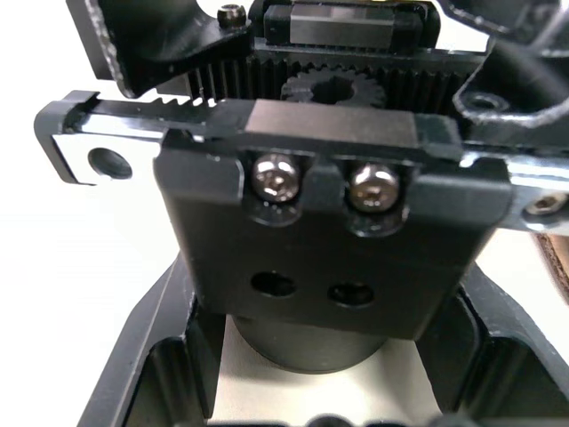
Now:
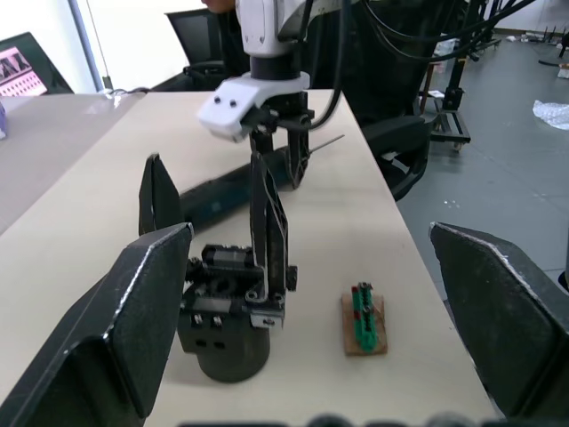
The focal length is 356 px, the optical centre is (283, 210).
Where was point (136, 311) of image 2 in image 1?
on the gripper
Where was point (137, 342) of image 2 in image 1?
on the gripper
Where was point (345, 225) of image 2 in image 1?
hidden
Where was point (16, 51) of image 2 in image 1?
out of view
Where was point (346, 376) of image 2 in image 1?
out of view
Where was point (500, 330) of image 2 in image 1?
on the gripper
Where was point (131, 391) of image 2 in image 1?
on the gripper
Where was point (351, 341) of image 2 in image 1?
out of view
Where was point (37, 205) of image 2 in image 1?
out of view
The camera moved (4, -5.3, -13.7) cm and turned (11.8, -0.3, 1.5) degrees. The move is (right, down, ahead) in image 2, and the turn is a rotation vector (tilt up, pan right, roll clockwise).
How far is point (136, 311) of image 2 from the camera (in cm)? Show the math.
In image 1: it moves with the camera, so can't triangulate
Depth ≈ 6.6 cm
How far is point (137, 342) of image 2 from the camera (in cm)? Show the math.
In image 1: it moves with the camera, so can't triangulate
Depth ≈ 6.6 cm
